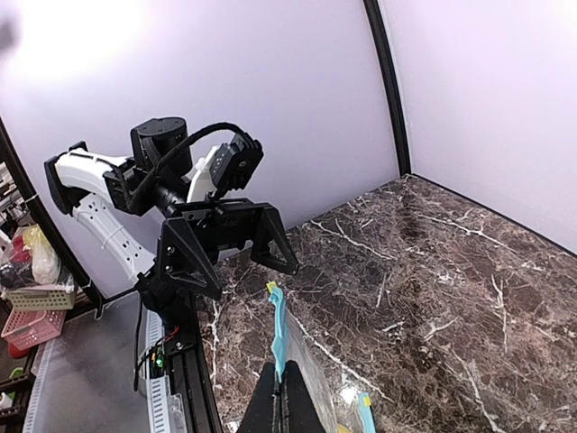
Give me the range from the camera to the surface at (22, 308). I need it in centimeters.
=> 61.5 cm
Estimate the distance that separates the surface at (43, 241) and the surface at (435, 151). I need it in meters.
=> 1.095 m
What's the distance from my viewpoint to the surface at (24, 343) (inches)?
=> 25.2 in
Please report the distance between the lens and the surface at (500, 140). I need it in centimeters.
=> 54.6 cm
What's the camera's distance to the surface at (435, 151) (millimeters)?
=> 781 mm
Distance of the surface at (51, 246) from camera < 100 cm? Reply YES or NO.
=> YES
